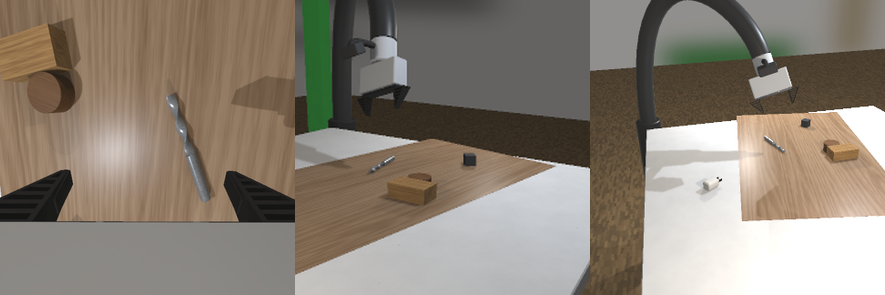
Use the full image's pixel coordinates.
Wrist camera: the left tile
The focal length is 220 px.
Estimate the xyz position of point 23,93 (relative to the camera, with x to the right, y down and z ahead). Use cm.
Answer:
(-16.3, -7.1, 29.4)

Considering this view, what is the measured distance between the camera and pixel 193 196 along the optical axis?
25.2 cm

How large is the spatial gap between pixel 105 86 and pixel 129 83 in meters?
0.030

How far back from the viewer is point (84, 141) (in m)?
0.280

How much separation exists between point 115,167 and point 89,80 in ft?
0.358

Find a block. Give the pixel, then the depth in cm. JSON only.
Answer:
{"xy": [32, 53], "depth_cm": 24.5}

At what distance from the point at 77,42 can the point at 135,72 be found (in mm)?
79

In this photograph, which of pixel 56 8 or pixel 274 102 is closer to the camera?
pixel 274 102

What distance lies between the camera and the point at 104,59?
9.93 inches

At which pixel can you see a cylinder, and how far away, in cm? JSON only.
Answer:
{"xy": [50, 92], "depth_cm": 25.1}

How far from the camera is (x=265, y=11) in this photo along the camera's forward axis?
0.198m

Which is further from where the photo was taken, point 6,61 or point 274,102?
point 6,61

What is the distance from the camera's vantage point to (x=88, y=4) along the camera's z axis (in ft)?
0.806

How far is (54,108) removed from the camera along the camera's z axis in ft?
0.830

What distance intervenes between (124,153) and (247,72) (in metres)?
0.159

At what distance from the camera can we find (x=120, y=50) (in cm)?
24.5

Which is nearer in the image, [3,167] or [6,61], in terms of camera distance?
[6,61]

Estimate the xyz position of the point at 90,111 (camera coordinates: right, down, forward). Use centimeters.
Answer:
(-6.9, -4.4, 27.0)

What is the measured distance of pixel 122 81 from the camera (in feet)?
0.822
